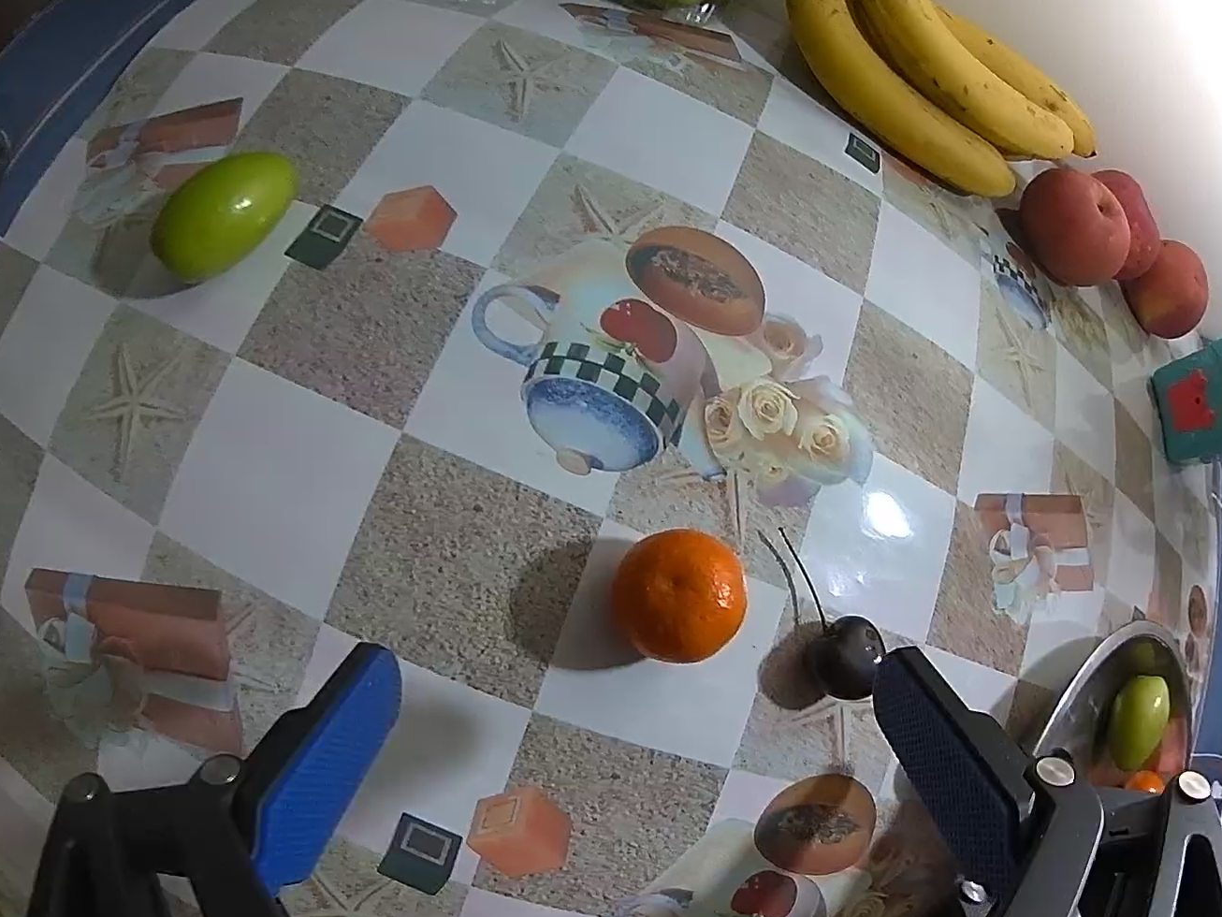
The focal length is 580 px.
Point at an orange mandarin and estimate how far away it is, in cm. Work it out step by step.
Position in the image: (678, 595)
Edge pixels: (610, 596), (748, 596)
Size in pixels = 748 - 610 = 138 px
Physical size ≈ 3.7 cm
Depth = focal length · physical size / size in pixels = 580 · 3.7 / 138 = 15.6 cm
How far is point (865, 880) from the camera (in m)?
0.17
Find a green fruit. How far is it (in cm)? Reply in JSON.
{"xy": [225, 214], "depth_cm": 13.2}
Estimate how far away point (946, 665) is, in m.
0.20
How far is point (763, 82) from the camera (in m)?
0.23
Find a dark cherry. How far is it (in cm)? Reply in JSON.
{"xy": [847, 656], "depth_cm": 16.7}
